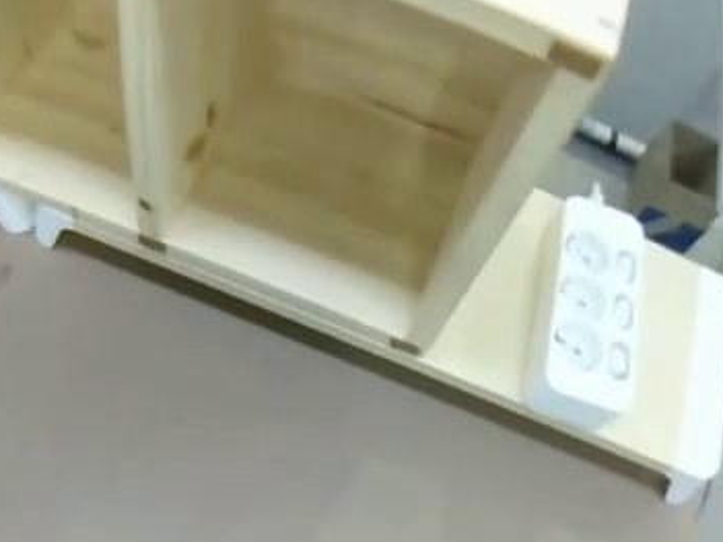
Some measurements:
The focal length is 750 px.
> Not the pixel distance, the real one: how far is the wooden shelf seen at [347, 93] from point [380, 411]?
Options: 24.9 cm | 44.5 cm
24.9 cm
> What distance is there between point [606, 198] and point [402, 512]?
Options: 163.4 cm | 84.8 cm | 314.7 cm
163.4 cm
> Point [633, 522] further away than point [513, 205]?
Options: No | Yes
Yes
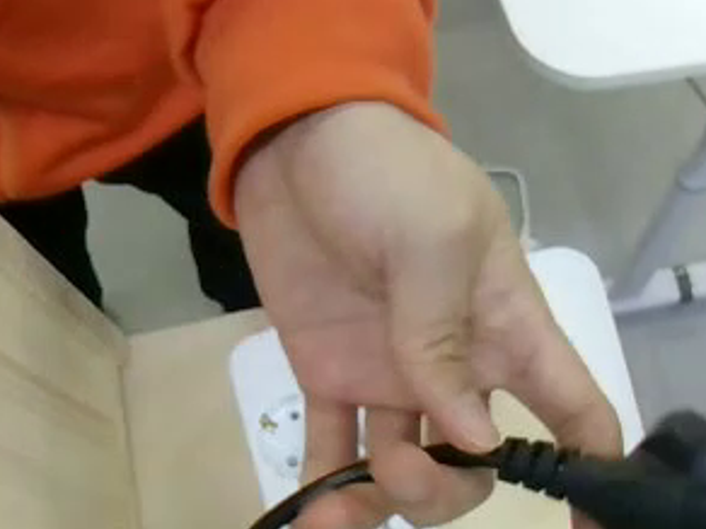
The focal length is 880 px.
> Not the pixel distance, the real one: how far is point [678, 334] from point [554, 192]?
Options: 54.8 cm | 32.3 cm | 19.0 cm | 93.1 cm
32.3 cm
> What distance is there between point [627, 13] and point [583, 20]?
Options: 5.0 cm | 2.2 cm | 3.3 cm
3.3 cm
> Point [699, 402] further away than point [559, 300]?
Options: No | Yes
Yes
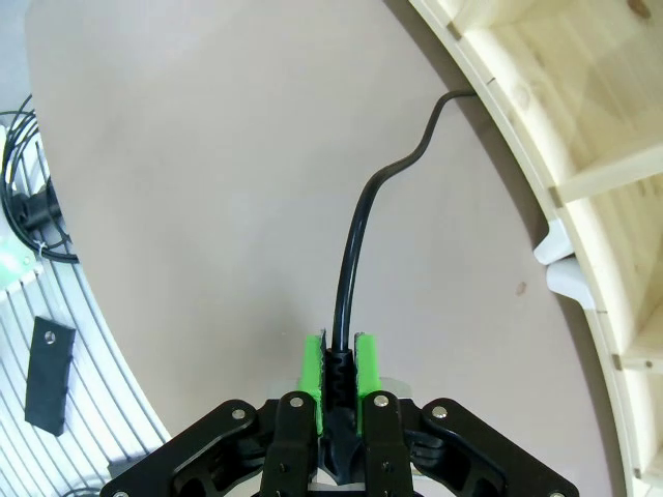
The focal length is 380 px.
> Not the pixel distance, the real one: how far is point [263, 380] from the wooden shelf seen at [581, 115]?
Options: 40.6 cm | 18.8 cm
40.6 cm
> What distance is there between point [597, 188] and point [329, 86]?
Options: 36.4 cm | 51.0 cm | 26.0 cm
26.0 cm
> The wooden shelf seen at [581, 115] further away than point [374, 381]?
Options: No | Yes
Yes
